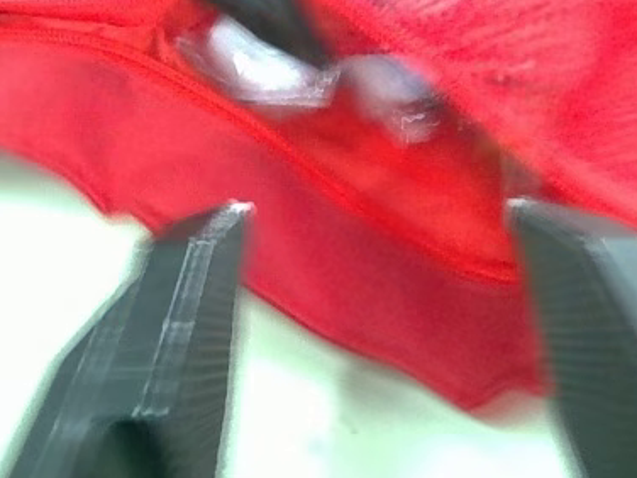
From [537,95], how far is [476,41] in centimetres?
2.0

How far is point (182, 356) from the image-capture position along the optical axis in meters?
0.07

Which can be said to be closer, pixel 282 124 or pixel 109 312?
pixel 109 312

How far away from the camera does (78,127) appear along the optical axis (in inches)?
6.48

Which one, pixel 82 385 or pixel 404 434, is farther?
pixel 404 434

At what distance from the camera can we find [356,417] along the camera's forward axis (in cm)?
13.9

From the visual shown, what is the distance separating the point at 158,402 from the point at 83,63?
0.13 metres

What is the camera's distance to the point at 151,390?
62 millimetres

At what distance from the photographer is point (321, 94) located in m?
0.16

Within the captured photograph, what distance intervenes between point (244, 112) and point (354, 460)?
84 millimetres

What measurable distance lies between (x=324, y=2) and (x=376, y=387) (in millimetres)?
86

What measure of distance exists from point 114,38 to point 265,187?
59 millimetres

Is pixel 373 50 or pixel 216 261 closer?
pixel 216 261

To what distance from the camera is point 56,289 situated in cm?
14.9

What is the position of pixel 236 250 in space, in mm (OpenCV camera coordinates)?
(-11, 1, 90)

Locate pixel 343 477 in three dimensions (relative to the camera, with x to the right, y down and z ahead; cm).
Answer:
(0.5, 4.6, 13.3)

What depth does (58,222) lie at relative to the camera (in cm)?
15.8

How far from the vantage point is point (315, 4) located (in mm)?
150

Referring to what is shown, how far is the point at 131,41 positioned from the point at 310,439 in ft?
0.36

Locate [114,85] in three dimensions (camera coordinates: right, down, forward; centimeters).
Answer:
(-5.3, -4.0, 16.7)

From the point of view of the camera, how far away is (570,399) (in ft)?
0.26
